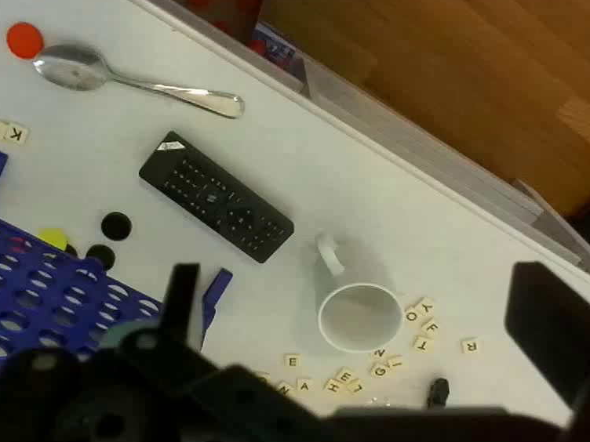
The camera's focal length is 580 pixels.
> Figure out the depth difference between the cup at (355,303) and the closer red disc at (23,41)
Approx. 8.4 cm
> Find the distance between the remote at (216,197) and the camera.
Approx. 56.9 cm
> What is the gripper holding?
Nothing that can be seen.
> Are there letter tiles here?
Yes, there are small letter tiles scattered on the white surface.
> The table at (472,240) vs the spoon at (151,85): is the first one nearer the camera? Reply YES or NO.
NO
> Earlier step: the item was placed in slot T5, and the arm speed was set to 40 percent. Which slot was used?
The item was placed in slot T5.
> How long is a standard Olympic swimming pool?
A standard Olympic swimming pool is 50 metres long.
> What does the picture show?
A white surface seen from above with a remote, a mug, a spoon, letter tiles, coloured discs and a blue game grid, with parts of a black gripper at the edge.
